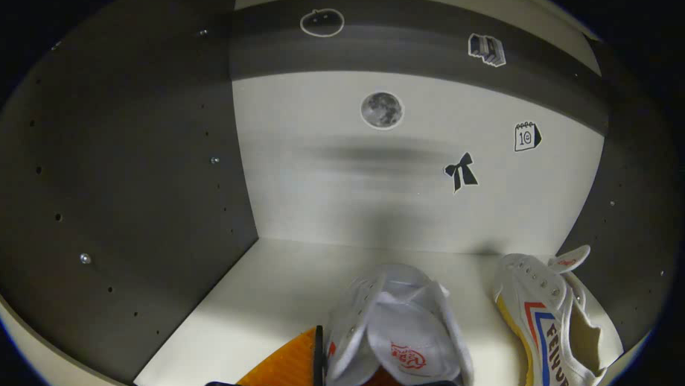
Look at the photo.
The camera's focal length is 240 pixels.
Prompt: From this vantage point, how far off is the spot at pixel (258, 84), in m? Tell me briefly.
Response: I'd say 0.219 m.

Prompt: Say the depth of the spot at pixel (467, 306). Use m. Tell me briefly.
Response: It's 0.185 m away.

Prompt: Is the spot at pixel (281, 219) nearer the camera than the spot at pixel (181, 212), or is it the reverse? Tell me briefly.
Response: The spot at pixel (181, 212).

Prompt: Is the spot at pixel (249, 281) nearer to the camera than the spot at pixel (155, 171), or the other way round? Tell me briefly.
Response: The spot at pixel (155, 171) is the nearer one.

